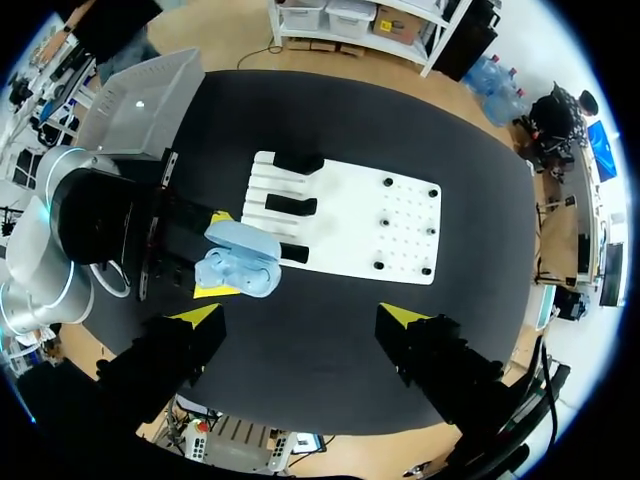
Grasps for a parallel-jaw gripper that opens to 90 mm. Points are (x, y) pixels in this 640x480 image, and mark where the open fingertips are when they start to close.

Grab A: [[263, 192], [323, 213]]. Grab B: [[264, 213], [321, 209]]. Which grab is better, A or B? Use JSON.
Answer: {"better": "A", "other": "blocked"}

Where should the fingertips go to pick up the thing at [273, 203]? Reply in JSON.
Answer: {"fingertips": [[264, 196], [321, 214]]}

